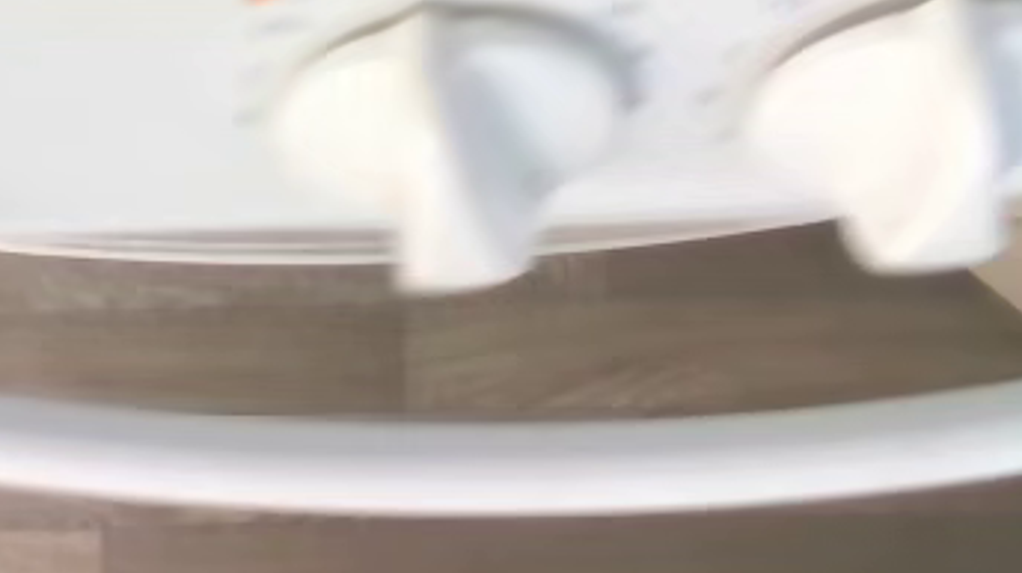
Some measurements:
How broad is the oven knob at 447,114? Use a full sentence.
The width of the oven knob at 447,114 is 4.0 centimeters.
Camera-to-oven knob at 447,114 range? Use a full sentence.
Seen from the camera, the oven knob at 447,114 lies at a depth of 23.9 centimeters.
